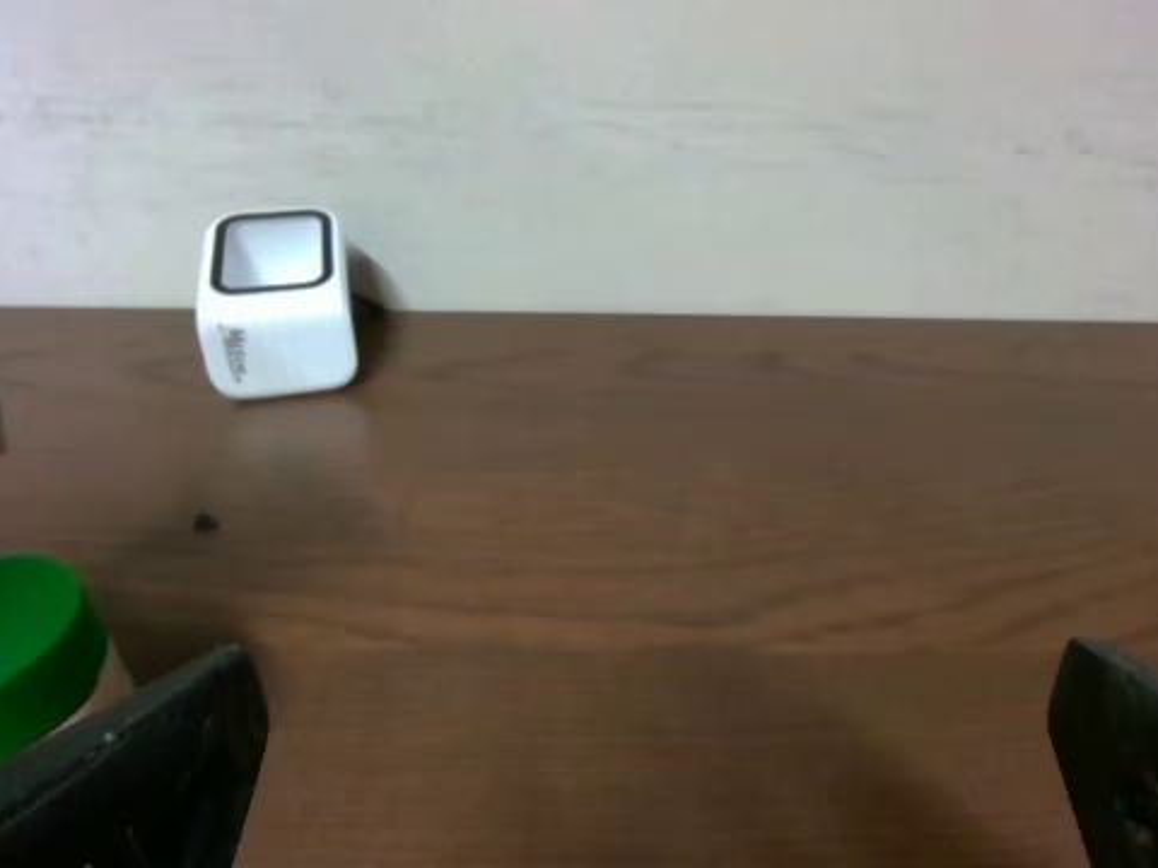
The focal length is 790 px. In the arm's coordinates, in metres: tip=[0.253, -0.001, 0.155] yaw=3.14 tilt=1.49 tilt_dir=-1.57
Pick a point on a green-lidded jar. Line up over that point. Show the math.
Green-lidded jar: pixel (3, 666)
Going straight down, the gripper lands: below the picture
Error right in the picture ≈ -0.167 m
Error up in the picture ≈ 0.078 m
Picture right, in the arm's axes = (cos(yaw), sin(yaw)) = (cos(3.14), sin(3.14)) = (-1.000, 0.002)
Picture up, in the arm's axes = (-sin(yaw), cos(yaw)) = (-0.002, -1.000)
Move = error right × picture right + error up × picture up = -0.167 × (-1.000, 0.002) + 0.078 × (-0.002, -1.000) = (0.167, -0.078) m
Target = tip + move = (0.253, -0.001) + (0.167, -0.078) = (0.420, -0.079) m
Distance to move = √(0.167² + (-0.078)²) = 0.184 m
Lined up already (within 0.02 m)? 0.184 ≥ 0.02, so no
